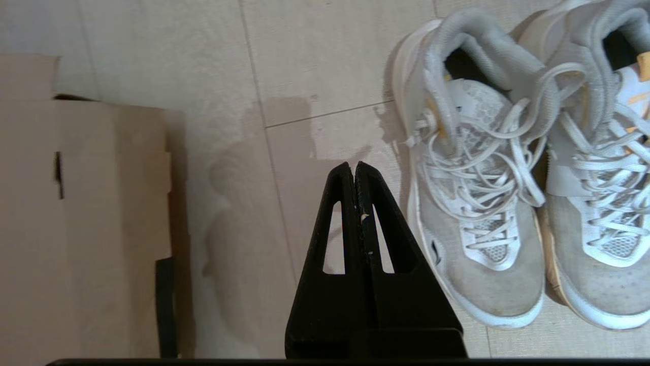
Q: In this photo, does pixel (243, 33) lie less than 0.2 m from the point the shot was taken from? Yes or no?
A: No
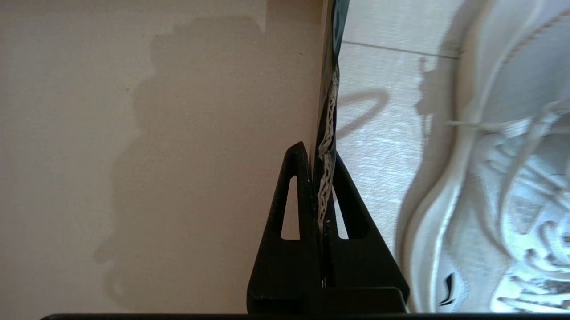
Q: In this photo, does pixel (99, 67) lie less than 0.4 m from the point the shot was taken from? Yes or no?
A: Yes
